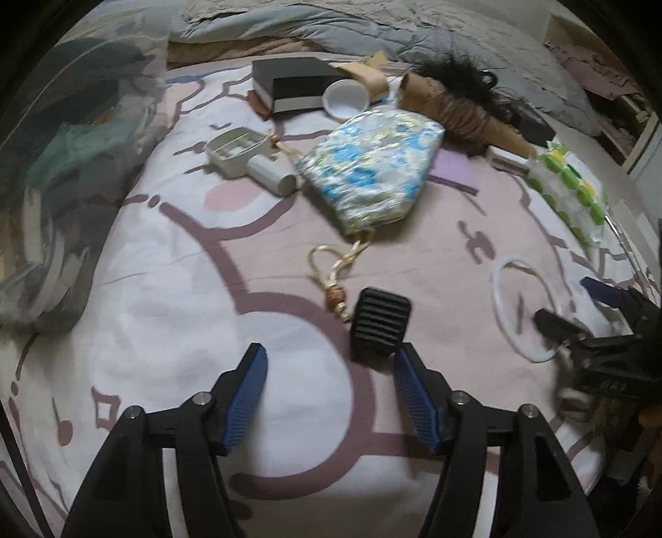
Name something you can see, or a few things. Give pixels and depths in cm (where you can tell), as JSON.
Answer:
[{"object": "black box", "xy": [289, 82], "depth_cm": 20.6}, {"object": "white cup", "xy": [345, 99], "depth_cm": 22.5}, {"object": "clear bin", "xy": [61, 165]}, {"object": "pink-and-white patterned bedcover", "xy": [173, 298], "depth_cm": 13.4}, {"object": "floral drawstring pouch", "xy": [372, 165], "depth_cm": 14.8}, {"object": "small black ribbed block", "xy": [380, 327], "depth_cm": 11.0}]

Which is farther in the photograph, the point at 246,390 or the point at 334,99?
the point at 334,99

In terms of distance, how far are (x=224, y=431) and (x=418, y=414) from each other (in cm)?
6.7

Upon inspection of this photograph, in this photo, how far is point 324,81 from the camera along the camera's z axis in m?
0.216

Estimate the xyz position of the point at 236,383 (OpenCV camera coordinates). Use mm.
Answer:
(-34, 37, 85)

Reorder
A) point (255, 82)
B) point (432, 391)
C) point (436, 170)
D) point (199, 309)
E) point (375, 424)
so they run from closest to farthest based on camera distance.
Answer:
point (432, 391) < point (375, 424) < point (199, 309) < point (436, 170) < point (255, 82)

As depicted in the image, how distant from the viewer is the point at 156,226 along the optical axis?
0.162m

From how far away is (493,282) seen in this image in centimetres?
14.6

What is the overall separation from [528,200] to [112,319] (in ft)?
1.258

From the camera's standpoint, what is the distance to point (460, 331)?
129 mm

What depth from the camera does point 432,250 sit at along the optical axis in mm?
155

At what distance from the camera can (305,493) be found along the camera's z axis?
84 mm

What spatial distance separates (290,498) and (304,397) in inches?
2.01

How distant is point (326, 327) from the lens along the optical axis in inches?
5.10

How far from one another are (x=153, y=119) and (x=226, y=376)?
1.082 ft

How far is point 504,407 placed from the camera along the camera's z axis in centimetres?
10.4

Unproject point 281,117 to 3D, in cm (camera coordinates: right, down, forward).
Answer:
(-5.4, -19.0, 24.3)

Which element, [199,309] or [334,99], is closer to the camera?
[199,309]
